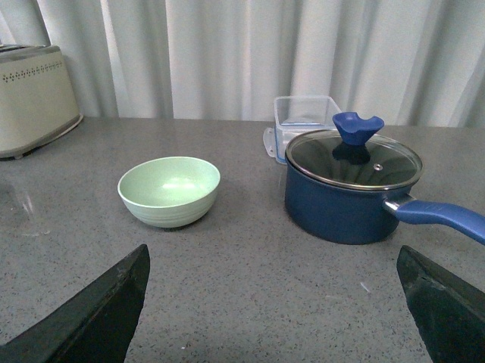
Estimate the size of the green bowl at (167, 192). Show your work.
Physical span ~ 12.3 cm
Edges: (118, 192), (217, 192)
Span in pixels = 217 - 118 = 99 px
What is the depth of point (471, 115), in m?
0.753
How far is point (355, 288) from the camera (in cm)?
32.0
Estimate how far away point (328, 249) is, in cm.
37.2
